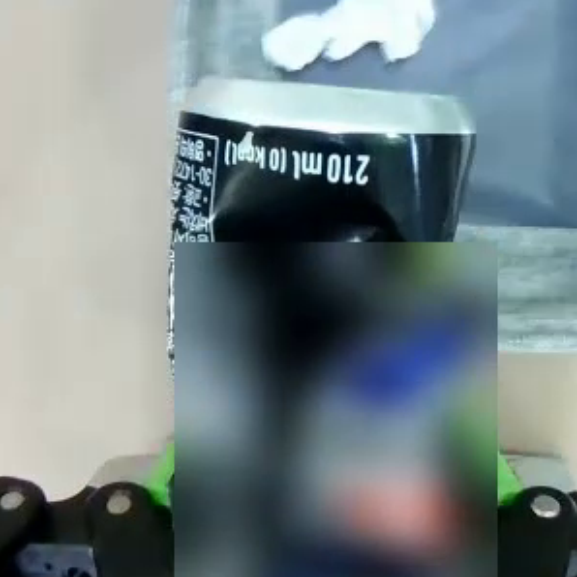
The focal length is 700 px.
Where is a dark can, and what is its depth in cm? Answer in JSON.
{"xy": [279, 159], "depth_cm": 10.2}
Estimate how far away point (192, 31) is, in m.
0.264
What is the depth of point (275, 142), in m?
0.101
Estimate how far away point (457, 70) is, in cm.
31.8
